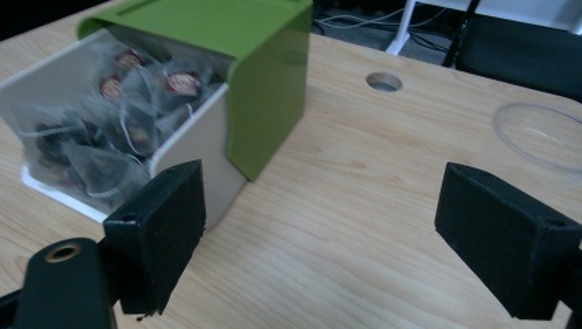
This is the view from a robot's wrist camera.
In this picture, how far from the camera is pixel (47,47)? Its depth is about 455 millimeters.
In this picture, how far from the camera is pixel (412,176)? Its depth is about 296 millimeters.
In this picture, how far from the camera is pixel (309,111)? Its depth is about 362 millimeters.
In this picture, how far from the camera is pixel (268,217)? Its depth is about 261 millimeters.
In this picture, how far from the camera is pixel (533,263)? Its depth is about 62 millimeters.
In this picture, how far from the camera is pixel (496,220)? Its depth is about 71 millimeters.
